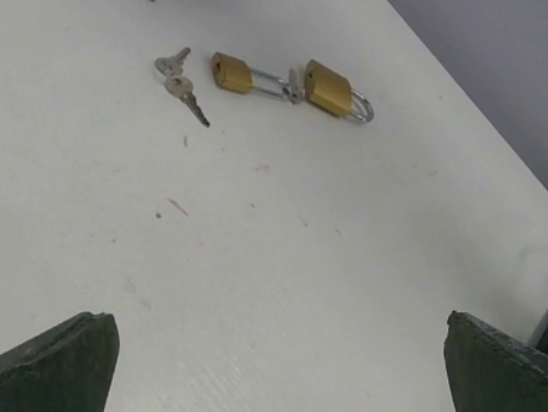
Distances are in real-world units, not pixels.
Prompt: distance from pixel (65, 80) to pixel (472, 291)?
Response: ~347 millimeters

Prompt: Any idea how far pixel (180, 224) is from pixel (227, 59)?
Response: That's roughly 161 millimeters.

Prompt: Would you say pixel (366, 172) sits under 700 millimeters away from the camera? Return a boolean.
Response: True

